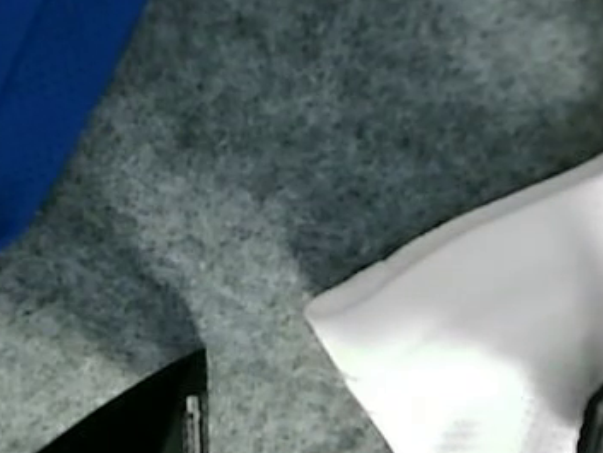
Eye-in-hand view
The point at x=383, y=199 is how far from the point at x=583, y=417? Use centimetres. -> about 4.7 cm
Please report the distance between the lens and the point at x=383, y=199. Use centimetres. -> about 10.8 cm
Is it more than 20 cm from the camera to the point at x=221, y=33? -> no
depth from camera for the point at x=583, y=417
Use centimetres. -> about 11.9 cm
If I drew a straight line from the point at x=221, y=33 to the point at x=46, y=166, how long would it be? Use centimetres. -> about 2.9 cm
What distance separates the point at x=46, y=166 from the camera? Use centimetres. -> about 10.0 cm
At what distance from the camera does the point at x=518, y=29 appear? Use centimetres. -> about 10.1 cm
Find the distance between the point at x=217, y=286 and the point at x=518, y=29. Use centimetres. -> about 5.3 cm
